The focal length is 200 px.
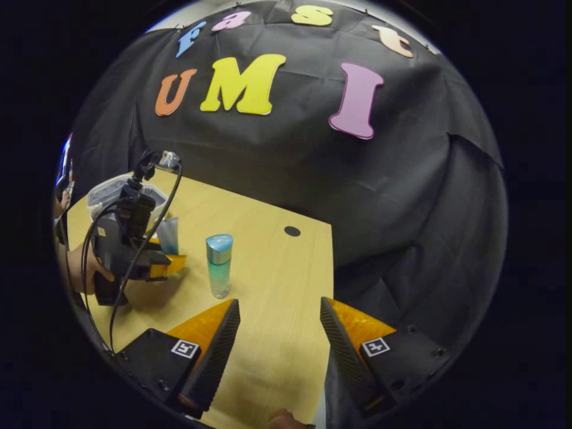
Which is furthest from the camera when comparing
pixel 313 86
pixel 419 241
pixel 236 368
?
pixel 419 241

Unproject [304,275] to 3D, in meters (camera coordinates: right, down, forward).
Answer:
(0.051, 0.179, 0.489)

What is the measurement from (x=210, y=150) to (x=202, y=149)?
0.157ft

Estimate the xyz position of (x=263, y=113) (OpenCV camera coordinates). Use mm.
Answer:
(-75, -425, 633)

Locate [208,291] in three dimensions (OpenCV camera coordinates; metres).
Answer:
(-0.164, 0.182, 0.360)

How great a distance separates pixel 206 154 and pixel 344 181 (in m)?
0.584

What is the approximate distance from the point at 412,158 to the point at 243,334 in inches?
32.98

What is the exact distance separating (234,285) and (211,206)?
0.391 m

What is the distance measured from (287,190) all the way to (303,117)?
330 mm

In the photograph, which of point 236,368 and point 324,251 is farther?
point 324,251

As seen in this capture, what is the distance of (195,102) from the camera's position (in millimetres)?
676

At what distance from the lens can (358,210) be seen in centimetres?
76.7

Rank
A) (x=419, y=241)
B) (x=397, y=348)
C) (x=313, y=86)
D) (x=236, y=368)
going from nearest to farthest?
(x=397, y=348) < (x=236, y=368) < (x=313, y=86) < (x=419, y=241)

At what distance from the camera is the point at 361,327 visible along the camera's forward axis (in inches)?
3.62

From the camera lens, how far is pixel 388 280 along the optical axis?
935 mm

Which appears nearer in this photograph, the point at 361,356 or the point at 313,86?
the point at 361,356

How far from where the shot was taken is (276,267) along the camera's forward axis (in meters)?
0.488

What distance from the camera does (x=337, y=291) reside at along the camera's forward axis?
1038 millimetres

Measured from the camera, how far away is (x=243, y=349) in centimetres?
26.6

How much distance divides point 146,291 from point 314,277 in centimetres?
41.6

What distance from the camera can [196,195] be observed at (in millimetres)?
725

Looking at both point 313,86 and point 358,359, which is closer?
point 358,359

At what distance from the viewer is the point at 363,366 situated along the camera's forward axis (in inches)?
2.22
